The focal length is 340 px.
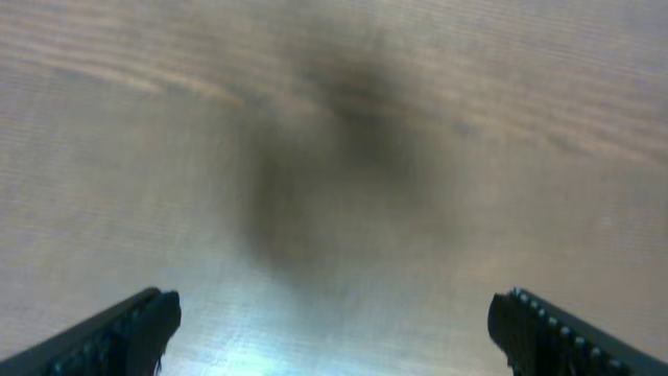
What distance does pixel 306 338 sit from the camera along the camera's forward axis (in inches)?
8.85

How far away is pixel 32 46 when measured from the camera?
249mm

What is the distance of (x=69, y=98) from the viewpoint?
0.24 metres

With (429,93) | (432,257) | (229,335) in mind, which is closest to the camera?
(229,335)

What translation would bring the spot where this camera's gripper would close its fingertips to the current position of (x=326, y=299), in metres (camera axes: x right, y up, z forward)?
(-0.006, -0.042, 0.136)

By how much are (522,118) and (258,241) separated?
0.754ft

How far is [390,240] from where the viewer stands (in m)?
0.24

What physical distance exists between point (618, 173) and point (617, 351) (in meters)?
0.28

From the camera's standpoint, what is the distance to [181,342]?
218 mm

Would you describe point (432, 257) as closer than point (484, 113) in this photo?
Yes

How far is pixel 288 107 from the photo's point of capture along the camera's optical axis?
0.847 ft

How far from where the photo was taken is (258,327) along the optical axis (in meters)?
0.22

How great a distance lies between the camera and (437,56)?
0.28 m

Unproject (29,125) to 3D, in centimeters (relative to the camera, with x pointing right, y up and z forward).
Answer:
(-21.7, 4.4, 23.7)

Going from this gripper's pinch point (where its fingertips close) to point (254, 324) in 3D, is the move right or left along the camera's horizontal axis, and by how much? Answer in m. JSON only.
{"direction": "left", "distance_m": 0.053}

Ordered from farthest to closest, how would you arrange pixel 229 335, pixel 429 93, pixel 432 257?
pixel 429 93
pixel 432 257
pixel 229 335

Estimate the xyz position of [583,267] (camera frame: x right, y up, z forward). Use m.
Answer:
(0.187, -0.060, 0.253)

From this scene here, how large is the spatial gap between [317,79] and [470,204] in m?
0.15

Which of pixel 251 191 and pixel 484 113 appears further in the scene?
pixel 484 113

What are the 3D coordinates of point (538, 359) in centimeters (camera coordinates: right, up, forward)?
(4.9, -4.2, 8.2)

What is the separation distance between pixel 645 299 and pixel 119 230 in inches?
15.13

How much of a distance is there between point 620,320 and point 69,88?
0.44 m

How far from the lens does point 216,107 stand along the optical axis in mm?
253

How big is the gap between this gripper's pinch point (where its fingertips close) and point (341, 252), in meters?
0.14

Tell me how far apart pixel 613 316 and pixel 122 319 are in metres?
0.31

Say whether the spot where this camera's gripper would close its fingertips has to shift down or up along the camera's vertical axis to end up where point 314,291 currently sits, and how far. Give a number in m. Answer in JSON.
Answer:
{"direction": "down", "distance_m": 0.037}
